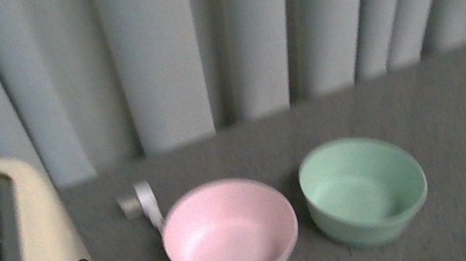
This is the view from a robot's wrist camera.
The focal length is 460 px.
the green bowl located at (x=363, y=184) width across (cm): 11
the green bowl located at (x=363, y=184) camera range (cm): 49
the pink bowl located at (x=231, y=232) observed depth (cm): 45
